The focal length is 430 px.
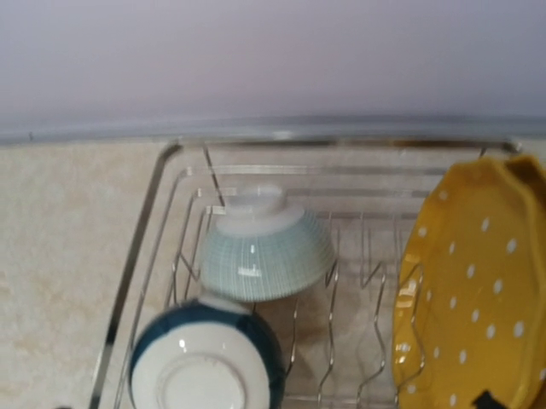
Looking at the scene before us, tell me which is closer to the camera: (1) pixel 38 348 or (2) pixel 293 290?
(2) pixel 293 290

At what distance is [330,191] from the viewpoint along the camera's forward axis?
0.46m

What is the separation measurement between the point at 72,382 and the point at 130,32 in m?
0.37

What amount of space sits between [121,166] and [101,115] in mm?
93

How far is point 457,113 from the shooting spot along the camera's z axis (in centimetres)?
50.1

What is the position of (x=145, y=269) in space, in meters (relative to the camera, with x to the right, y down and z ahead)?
(-0.129, 0.068, 0.443)

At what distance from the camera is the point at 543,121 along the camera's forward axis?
483mm

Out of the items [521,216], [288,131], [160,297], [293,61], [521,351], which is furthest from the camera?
[288,131]

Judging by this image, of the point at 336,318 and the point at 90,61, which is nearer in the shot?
the point at 336,318

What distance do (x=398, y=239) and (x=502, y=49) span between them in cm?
23.2

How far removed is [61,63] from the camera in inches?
19.12

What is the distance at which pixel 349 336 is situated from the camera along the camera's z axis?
1.226 ft

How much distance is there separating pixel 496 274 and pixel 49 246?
46.1 centimetres

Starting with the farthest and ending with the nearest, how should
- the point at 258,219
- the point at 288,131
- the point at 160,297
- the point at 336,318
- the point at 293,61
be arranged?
the point at 288,131 > the point at 293,61 > the point at 160,297 > the point at 336,318 > the point at 258,219

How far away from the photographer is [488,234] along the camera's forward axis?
26.0 centimetres

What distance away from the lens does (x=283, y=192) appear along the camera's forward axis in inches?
13.21

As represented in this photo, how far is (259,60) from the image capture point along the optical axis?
46.5cm

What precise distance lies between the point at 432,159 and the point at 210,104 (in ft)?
0.89

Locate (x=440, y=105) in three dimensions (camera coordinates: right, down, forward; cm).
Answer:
(20.5, -11.9, 49.3)

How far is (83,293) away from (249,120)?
0.28 metres

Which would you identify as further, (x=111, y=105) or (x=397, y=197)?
(x=111, y=105)

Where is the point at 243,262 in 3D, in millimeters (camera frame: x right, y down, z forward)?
(-18, 41, 308)

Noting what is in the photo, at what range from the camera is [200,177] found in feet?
1.63
